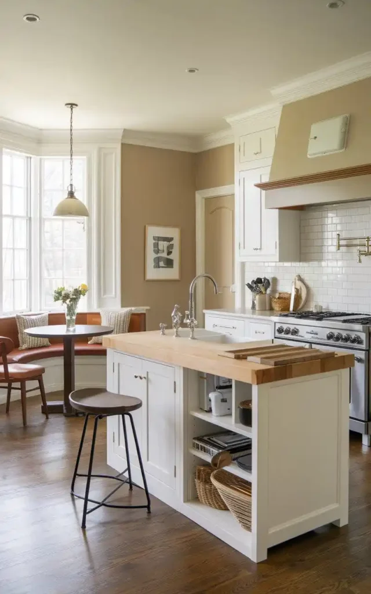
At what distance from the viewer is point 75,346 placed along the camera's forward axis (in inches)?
253

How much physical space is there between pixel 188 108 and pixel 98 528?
173 inches

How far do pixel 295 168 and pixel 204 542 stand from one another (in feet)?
11.2

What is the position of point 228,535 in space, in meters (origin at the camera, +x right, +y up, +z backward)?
(0.22, -1.21, -2.80)

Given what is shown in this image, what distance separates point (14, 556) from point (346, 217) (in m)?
3.98

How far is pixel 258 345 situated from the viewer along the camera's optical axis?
11.0ft

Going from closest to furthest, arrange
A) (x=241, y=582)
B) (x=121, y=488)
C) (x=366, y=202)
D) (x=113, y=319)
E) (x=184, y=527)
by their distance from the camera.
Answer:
(x=241, y=582) → (x=184, y=527) → (x=121, y=488) → (x=366, y=202) → (x=113, y=319)

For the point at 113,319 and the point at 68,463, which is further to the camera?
the point at 113,319

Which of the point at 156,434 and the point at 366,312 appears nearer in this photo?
the point at 156,434

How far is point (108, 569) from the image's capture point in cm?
257

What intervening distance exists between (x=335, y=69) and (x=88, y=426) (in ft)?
12.6

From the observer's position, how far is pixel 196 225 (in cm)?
736

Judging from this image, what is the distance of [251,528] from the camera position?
2.71 metres

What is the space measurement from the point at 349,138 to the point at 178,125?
253 cm

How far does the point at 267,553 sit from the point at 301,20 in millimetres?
3367

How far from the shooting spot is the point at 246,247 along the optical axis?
237 inches

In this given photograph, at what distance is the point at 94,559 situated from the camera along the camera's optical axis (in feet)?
8.73

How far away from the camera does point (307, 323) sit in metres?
4.77

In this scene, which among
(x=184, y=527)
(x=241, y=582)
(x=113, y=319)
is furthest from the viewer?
(x=113, y=319)

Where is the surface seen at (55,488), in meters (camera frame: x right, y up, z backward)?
(-0.84, -1.24, -3.57)

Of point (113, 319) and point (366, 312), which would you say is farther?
point (113, 319)

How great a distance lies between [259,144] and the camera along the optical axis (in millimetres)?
5855

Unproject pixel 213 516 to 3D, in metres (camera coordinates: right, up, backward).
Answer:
(0.15, -1.19, -2.98)
